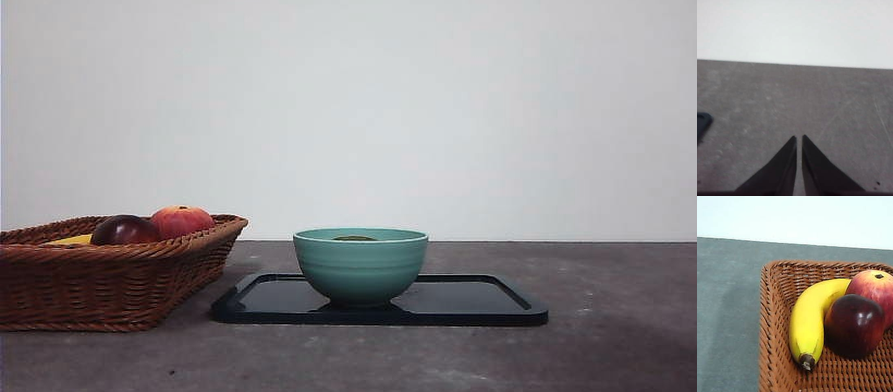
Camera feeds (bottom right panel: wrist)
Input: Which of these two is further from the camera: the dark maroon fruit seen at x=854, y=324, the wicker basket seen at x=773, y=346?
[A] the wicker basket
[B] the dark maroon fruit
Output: B
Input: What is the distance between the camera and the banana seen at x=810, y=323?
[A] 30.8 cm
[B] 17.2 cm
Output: A
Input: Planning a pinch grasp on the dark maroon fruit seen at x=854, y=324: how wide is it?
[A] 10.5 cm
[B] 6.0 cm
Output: B
